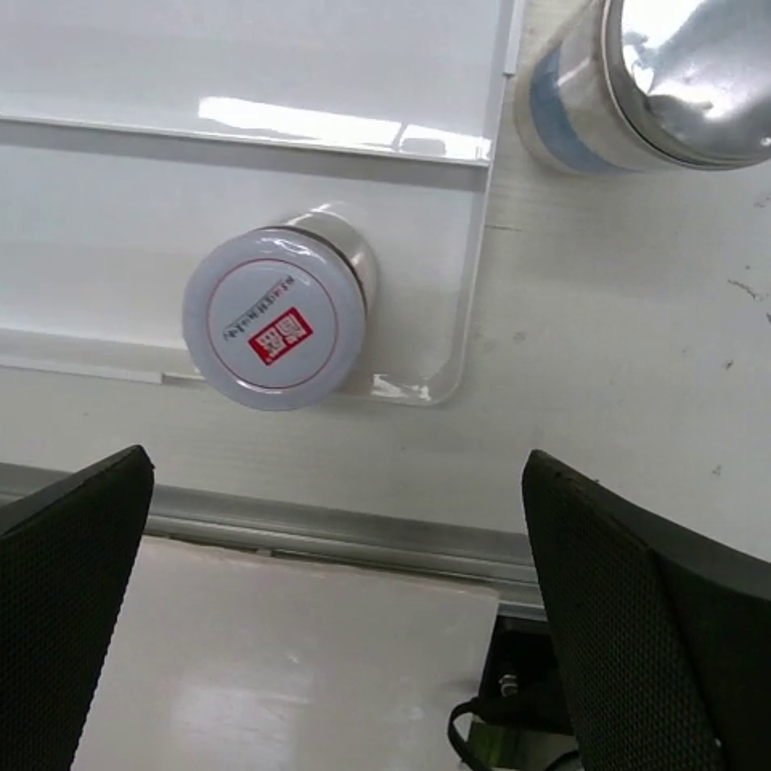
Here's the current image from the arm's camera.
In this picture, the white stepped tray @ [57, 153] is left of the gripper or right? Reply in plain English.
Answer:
For alignment with the white stepped tray, the direction of travel is left.
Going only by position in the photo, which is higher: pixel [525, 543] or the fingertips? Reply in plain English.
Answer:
In the photo, the fingertips appear higher than pixel [525, 543].
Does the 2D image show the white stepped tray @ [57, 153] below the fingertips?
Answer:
No.
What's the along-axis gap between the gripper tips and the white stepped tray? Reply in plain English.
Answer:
The white stepped tray lies ahead of the gripper tips, along the gripper axis, by 18.7 centimeters.
